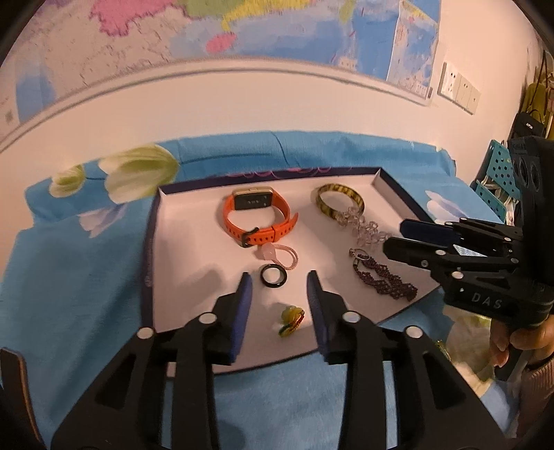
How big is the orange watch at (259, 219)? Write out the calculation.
Real span ≈ 6.7 cm
Endpoints: (232, 192), (279, 239)
Span in the image = √((279 − 232)² + (239 − 192)²) = 66 px
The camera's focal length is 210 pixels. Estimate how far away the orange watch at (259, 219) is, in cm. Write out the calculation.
Distance from the camera = focal length × real span / span in the image = 210 × 6.7 / 66 = 21.3 cm
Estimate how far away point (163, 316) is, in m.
0.130
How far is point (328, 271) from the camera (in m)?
0.184
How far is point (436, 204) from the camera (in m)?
0.289
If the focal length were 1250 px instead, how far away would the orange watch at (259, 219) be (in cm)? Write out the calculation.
Distance from the camera = focal length × real span / span in the image = 1250 × 6.7 / 66 = 126.9 cm
